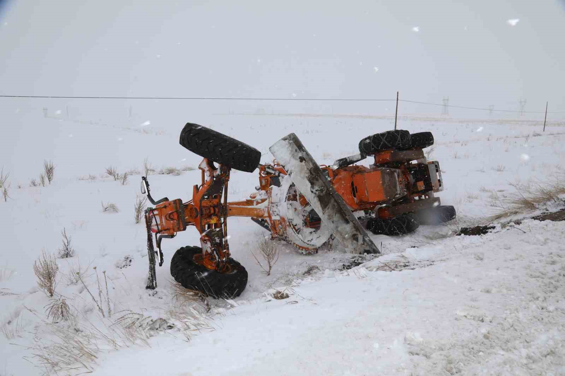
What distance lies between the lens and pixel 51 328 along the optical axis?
2.98 meters

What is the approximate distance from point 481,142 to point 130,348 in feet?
50.9

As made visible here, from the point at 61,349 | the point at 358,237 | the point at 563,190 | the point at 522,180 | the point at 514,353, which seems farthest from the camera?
the point at 522,180

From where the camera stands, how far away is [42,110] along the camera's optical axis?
34375 mm

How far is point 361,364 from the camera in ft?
4.19

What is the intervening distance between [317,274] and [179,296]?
164cm

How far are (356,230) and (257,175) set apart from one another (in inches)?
246

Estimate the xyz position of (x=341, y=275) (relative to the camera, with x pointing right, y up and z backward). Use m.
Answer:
(0.58, -0.86, -3.08)

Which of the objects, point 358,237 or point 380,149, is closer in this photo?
point 358,237

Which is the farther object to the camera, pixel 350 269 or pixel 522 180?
pixel 522 180

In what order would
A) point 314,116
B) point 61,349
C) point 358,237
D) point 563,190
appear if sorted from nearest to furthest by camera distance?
point 61,349
point 358,237
point 563,190
point 314,116

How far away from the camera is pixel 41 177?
7.21m

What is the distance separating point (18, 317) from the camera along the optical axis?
312 cm

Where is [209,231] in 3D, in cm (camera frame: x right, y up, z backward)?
(-89, -54, -383)

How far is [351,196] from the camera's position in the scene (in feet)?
16.6

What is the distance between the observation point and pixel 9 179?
10852mm

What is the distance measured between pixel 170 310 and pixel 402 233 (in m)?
3.63

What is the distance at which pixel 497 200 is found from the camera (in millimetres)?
6316

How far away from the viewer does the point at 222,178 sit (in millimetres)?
3854

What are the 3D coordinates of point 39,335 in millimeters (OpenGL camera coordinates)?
(-2238, -1355, -2865)

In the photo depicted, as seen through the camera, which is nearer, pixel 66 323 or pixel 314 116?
pixel 66 323

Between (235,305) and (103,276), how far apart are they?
81.6 inches

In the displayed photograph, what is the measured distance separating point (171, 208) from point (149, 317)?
1.25m
